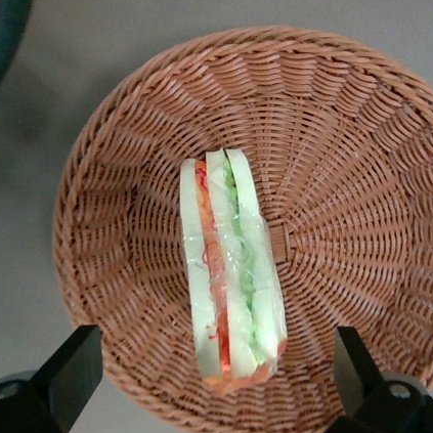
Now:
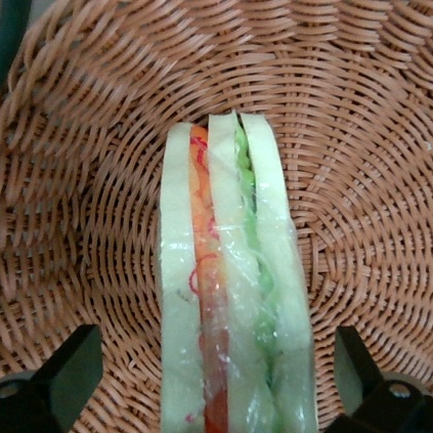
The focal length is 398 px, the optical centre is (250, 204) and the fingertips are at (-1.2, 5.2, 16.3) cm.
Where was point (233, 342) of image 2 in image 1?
[228, 287]
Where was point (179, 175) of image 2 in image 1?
[190, 195]
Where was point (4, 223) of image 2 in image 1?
[85, 235]
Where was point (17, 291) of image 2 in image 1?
[96, 278]
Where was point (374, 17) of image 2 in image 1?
[305, 78]
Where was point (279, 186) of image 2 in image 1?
[252, 196]
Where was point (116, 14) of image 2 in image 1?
[141, 100]
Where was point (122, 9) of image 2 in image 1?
[145, 97]
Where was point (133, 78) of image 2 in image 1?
[154, 133]
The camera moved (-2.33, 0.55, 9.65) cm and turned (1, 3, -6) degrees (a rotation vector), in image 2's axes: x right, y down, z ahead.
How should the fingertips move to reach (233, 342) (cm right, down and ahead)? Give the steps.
Same point in image 1: (228, 287)
Lens distortion: small
With the camera's turn undone = (228, 287) rotated by (-1, -3, 6) degrees = (198, 291)
Shift in y = 291 − 342 = -51 px
Pixels from centre = 291 − 204 = 87 px
Depth = (focal length × move down − pixels from centre × move ahead) / shift = (398 × 0.55 − 87 × 9.65) / (-51) = (218.9 − 839.55) / (-51) = -620.65 / (-51) = 12.2 cm
Right of the camera = (x − centre x) × depth / focal length = (233 − 250) × 12.2 / 398 = -0.5 cm
Down from the camera = (y − centre y) × depth / focal length = (342 − 204) × 12.2 / 398 = 4.2 cm
Offset = (right, down, depth) − fingertips = (-0.5, 4.2, 12.2) − (-1.2, 5.2, 16.3) = (0.7, -1.0, -4.1) cm
Between the fingers? maybe
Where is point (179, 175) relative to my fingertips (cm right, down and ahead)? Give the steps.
Same point in image 1: (190, 195)
Lens distortion: small
With the camera's turn undone = (190, 195) rotated by (-1, -3, 6) degrees = (169, 195)
Shift in y = 195 − 175 = 20 px
Pixels from centre = 195 − 204 = -9 px
Depth = (focal length × move down − pixels from centre × move ahead) / shift = (398 × 0.55 − (-9) × 9.65) / 20 = (218.9 − (-86.85)) / 20 = 305.75 / 20 = 15.3 cm
Right of the camera = (x − centre x) × depth / focal length = (179 − 250) × 15.3 / 398 = -2.7 cm
Down from the camera = (y − centre y) × depth / focal length = (175 − 204) × 15.3 / 398 = -1.1 cm
Offset = (right, down, depth) − fingertips = (-2.7, -1.1, 15.3) − (-1.2, 5.2, 16.3) = (-1.5, -6.3, -1.0) cm
Between the fingers? no
